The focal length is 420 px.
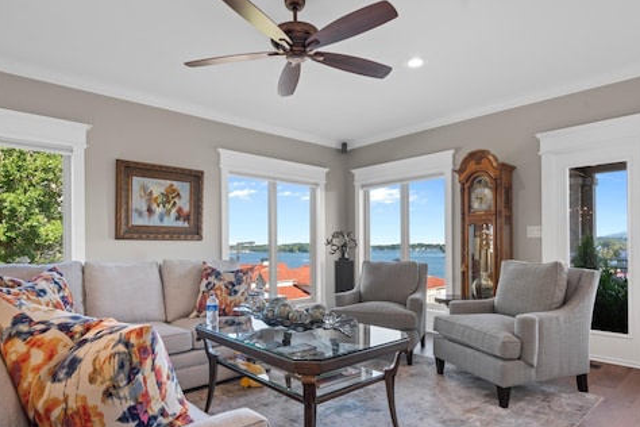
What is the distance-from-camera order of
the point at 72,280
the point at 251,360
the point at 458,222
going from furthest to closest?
1. the point at 458,222
2. the point at 72,280
3. the point at 251,360

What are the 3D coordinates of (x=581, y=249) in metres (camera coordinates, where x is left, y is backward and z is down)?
(-2.43, -3.76, 0.33)

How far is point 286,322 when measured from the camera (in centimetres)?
245

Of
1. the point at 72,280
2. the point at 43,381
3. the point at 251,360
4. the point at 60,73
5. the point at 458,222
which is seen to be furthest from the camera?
the point at 458,222

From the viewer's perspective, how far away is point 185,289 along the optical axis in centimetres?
357

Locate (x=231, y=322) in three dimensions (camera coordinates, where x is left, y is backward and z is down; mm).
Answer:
(592, -2830, 739)

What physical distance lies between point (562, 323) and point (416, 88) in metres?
2.42

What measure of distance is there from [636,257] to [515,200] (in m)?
1.16

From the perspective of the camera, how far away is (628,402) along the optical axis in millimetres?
2610

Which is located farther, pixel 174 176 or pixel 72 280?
pixel 174 176

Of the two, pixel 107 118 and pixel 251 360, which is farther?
pixel 107 118

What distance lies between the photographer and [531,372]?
263 cm

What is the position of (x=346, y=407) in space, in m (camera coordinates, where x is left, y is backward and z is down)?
(-0.17, -2.60, 1.24)

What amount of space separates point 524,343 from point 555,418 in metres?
0.46

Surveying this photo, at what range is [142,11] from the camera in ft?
9.20

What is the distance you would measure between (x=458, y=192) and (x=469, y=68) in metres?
1.54

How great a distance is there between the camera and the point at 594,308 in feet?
11.9

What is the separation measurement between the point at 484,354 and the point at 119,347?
8.22ft

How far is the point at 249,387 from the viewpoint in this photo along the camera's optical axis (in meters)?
2.99

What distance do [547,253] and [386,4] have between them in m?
2.96

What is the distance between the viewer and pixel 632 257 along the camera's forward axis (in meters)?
3.43

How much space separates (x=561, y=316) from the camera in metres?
2.74
